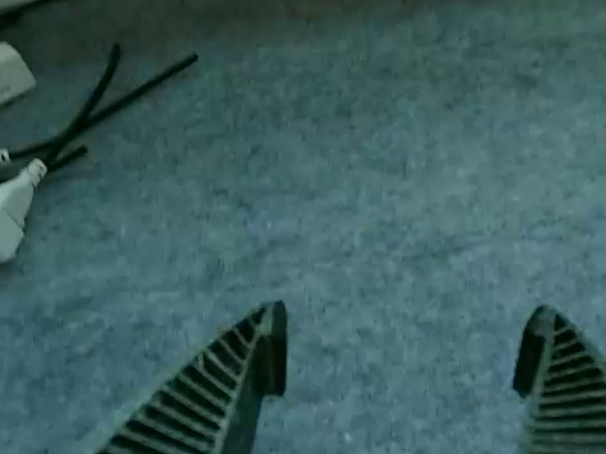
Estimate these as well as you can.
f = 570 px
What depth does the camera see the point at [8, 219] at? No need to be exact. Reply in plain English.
Roughly 30cm from the viewpoint.
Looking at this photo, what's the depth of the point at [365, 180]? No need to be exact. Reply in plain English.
Approximately 30cm.
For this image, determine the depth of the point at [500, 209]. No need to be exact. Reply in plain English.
Roughly 28cm.
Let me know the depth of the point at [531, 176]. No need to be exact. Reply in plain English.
29cm.
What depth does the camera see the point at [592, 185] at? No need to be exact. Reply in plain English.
28cm from the camera.
